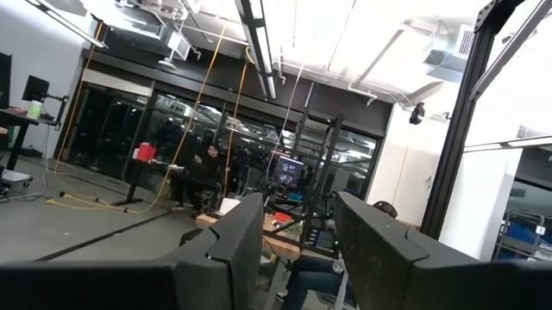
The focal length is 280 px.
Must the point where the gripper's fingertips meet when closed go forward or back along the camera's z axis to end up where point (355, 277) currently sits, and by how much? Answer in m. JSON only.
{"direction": "back", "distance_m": 0.023}

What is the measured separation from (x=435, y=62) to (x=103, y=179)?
6029mm

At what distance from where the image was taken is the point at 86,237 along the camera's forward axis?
10.249 ft

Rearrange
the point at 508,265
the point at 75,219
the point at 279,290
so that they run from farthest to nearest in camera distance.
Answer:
the point at 75,219
the point at 279,290
the point at 508,265

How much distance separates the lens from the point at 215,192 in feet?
15.50

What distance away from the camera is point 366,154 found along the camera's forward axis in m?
5.26

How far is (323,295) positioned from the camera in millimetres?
2395

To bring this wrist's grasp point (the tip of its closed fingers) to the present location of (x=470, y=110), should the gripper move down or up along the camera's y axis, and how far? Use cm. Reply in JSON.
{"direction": "up", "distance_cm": 13.4}

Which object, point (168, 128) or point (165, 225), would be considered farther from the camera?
point (168, 128)

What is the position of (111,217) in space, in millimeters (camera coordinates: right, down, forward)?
(-2353, 847, 3928)

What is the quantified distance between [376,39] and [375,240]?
3.91 meters

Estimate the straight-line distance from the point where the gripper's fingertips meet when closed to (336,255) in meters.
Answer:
2.35

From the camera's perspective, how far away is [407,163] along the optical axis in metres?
4.94

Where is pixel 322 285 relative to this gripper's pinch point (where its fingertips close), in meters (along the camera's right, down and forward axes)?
(0.353, 1.025, 2.162)

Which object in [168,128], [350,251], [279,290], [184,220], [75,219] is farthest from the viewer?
[168,128]

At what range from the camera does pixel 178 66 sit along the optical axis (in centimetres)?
558.7

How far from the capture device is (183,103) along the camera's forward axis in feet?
18.18

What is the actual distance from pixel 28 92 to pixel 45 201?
1478 millimetres

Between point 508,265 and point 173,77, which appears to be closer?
point 508,265

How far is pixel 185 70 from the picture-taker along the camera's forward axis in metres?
5.57

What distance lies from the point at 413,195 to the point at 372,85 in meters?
2.06

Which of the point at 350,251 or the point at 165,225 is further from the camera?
the point at 165,225

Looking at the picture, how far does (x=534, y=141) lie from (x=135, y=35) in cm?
574.2

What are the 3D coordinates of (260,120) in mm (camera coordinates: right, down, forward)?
(-343, -716, 5443)

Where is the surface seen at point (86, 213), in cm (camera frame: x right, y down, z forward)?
(-261.7, 77.2, 378.8)

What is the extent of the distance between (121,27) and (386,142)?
4806 mm

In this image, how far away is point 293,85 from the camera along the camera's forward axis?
17.907 ft
